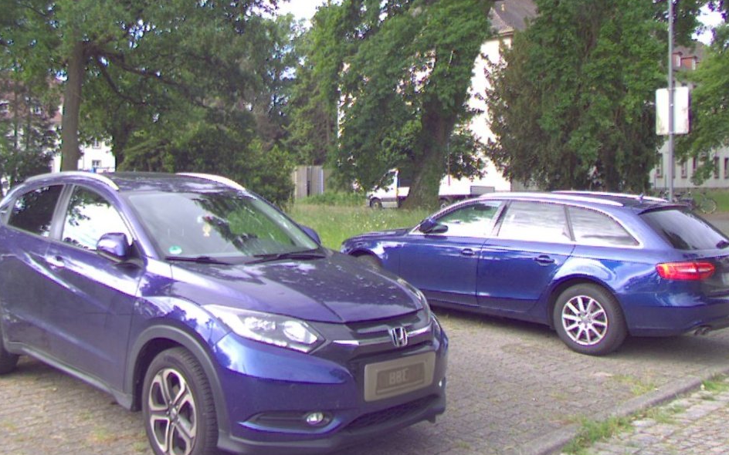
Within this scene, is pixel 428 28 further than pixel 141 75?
No

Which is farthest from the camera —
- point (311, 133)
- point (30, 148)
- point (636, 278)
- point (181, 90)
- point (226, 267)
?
point (311, 133)

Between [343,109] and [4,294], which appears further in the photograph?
[343,109]

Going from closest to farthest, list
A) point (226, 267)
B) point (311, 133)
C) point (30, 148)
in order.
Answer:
point (226, 267) < point (30, 148) < point (311, 133)

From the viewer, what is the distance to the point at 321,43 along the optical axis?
32769 millimetres

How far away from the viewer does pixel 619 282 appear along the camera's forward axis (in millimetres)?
7347

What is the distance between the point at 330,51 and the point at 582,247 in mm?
27235

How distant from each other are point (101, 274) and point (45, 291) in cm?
78

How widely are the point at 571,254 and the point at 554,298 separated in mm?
462

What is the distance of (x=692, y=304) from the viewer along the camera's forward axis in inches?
281

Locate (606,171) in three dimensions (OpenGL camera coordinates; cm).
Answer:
(1463, 340, -5001)

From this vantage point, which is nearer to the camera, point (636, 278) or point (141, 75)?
point (636, 278)

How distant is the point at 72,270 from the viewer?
4.83m

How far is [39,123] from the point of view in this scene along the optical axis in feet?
143

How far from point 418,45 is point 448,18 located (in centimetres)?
113

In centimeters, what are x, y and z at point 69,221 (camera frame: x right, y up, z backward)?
(-238, 4, -594)

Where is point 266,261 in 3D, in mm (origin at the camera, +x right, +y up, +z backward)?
(-598, -193, -4594)

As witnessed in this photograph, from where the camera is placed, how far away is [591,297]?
7.62 m

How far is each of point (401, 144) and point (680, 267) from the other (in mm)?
39345

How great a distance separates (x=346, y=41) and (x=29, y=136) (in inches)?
872

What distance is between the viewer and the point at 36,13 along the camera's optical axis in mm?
25548

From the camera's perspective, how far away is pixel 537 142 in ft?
145

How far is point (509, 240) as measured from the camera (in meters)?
8.16
